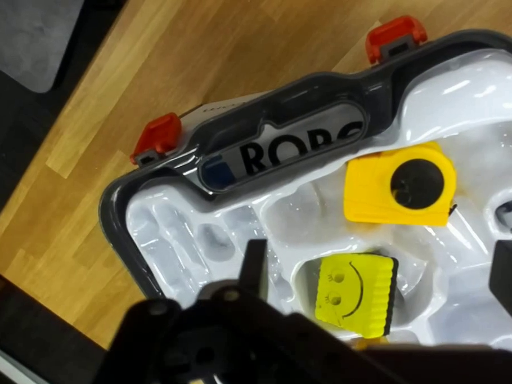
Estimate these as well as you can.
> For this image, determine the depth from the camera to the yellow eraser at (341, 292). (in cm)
26.2 cm
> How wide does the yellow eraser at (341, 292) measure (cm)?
5.2 cm
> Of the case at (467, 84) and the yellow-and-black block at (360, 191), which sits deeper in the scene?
the yellow-and-black block
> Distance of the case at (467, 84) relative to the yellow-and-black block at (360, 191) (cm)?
7.8 cm
